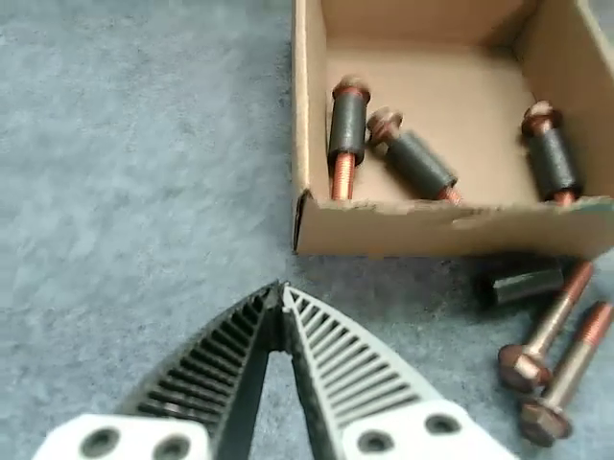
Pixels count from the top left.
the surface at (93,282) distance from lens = 19 centimeters
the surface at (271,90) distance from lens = 25 centimeters
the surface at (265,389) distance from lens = 17 centimeters
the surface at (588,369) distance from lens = 19 centimeters
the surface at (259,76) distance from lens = 25 centimeters
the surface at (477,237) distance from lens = 19 centimeters
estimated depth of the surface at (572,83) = 23 centimeters
